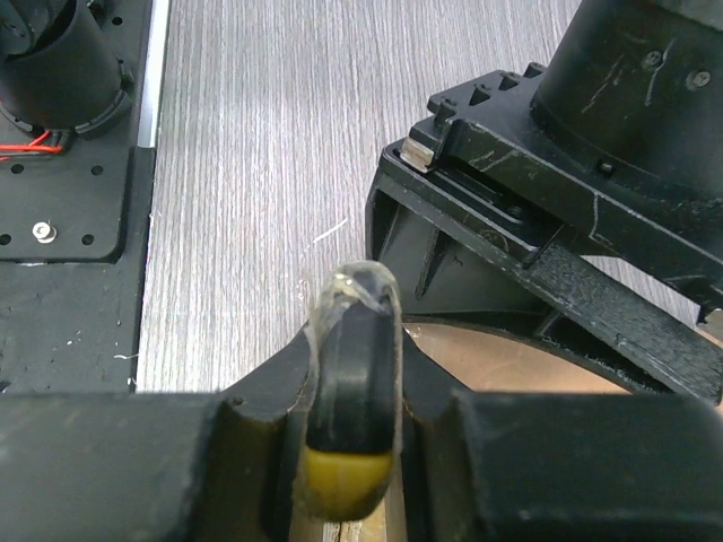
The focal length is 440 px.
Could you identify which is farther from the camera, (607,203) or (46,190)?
(46,190)

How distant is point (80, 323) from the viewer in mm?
225

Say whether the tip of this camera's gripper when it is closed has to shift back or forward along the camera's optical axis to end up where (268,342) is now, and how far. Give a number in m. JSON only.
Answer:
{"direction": "forward", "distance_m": 0.085}

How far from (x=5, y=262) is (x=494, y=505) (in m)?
0.278

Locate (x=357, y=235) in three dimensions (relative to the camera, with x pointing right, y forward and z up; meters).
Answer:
(-0.003, 0.257, 0.020)

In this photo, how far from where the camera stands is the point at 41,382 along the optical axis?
0.215 meters

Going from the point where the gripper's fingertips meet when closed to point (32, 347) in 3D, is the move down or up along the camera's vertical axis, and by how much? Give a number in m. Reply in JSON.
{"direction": "down", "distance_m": 0.020}

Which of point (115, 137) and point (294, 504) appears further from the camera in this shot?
point (115, 137)

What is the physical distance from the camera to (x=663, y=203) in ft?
0.322

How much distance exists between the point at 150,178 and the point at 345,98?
5.01 inches

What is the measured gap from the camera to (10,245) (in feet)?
0.740

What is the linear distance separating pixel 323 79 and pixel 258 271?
5.25 inches

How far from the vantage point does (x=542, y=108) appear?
0.111 meters

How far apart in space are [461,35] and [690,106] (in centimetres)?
25.5

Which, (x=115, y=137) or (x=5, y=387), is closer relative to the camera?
(x=5, y=387)

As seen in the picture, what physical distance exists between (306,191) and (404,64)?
0.114 metres

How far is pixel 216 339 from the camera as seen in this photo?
232 mm

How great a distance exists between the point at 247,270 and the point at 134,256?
6.1 centimetres

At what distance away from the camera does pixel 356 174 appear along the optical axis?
10.53 inches

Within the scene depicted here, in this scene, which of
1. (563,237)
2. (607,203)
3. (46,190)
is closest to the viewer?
(607,203)

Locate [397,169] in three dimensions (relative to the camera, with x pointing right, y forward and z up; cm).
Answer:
(0.9, 12.1, 2.7)

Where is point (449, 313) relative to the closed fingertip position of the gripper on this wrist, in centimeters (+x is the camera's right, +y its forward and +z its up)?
(3.3, 0.6, 0.3)

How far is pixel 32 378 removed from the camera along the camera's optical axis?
0.215 m

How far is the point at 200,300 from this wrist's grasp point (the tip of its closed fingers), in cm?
12.1

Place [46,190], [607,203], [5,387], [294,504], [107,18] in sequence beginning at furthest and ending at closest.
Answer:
[107,18]
[46,190]
[5,387]
[607,203]
[294,504]

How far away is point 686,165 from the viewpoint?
3.72 inches

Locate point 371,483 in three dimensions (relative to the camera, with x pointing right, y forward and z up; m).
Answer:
(0.001, 0.066, -0.032)
